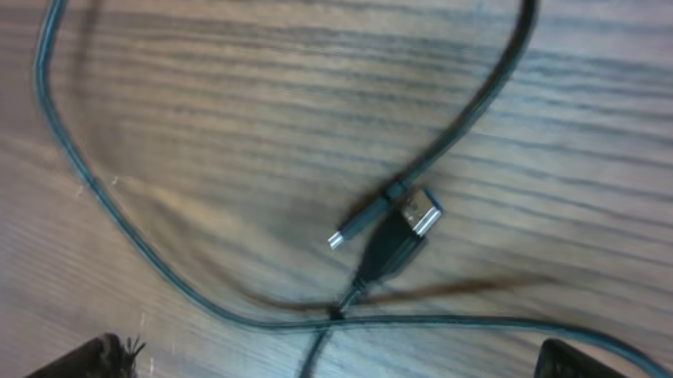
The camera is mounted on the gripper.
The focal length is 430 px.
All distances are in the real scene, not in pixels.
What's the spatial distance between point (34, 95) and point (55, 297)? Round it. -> 9 centimetres
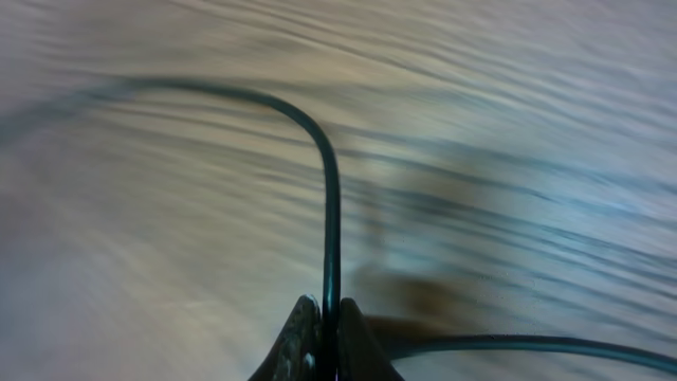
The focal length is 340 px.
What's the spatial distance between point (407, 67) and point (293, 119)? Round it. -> 5 centimetres
